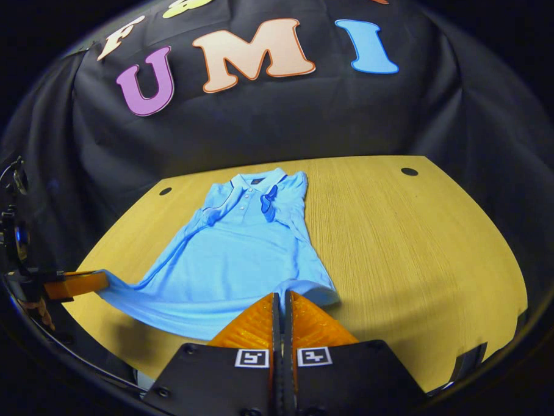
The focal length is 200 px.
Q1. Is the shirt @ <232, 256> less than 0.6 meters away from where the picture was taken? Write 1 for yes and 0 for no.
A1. 1

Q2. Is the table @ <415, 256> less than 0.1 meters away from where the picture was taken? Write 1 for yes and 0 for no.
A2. 0

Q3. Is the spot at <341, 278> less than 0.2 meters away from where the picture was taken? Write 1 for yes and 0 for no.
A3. 0

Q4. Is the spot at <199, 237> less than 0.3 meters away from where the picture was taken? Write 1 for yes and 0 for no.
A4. 0

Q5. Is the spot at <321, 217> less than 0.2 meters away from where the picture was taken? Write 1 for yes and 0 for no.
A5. 0

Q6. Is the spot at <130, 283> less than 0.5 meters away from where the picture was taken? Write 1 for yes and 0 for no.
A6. 1

